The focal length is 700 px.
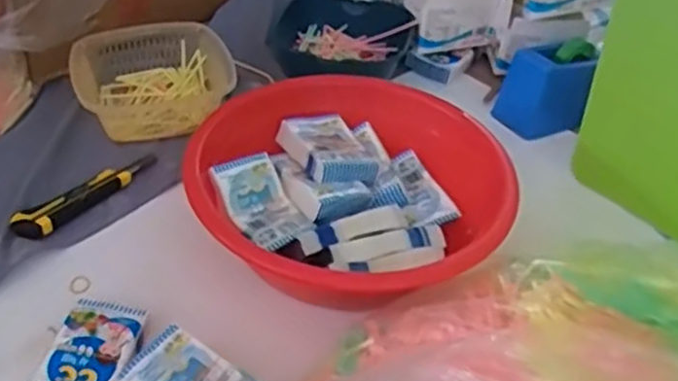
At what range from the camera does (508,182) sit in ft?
2.17

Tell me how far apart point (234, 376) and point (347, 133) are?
326 millimetres

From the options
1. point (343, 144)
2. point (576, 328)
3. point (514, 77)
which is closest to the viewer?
point (576, 328)

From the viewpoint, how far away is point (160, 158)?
2.610 ft

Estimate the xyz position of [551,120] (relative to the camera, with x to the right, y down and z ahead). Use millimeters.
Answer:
(256, -87, 890)

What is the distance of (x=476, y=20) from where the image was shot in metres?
0.98

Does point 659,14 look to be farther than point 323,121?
No

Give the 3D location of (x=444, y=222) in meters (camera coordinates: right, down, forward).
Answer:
(0.102, 0.031, 0.711)

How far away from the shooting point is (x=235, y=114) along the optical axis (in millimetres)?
730

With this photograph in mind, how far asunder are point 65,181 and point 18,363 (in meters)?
0.24

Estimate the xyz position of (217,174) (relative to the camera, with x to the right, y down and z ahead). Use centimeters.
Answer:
(-11.8, -1.6, 66.4)

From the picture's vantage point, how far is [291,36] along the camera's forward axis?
978 millimetres

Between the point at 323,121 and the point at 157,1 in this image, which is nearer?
the point at 323,121

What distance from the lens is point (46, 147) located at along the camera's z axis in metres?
0.79

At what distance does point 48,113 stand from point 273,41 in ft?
1.05

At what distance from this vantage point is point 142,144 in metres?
0.82

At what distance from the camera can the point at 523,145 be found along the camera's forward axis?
910 millimetres

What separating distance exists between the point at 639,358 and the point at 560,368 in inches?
2.29

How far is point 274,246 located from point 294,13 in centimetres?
46.0

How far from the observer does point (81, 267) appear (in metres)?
0.66

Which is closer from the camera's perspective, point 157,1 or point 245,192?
point 245,192

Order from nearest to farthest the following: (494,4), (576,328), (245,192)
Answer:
1. (576,328)
2. (245,192)
3. (494,4)

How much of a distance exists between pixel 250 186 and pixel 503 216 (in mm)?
236
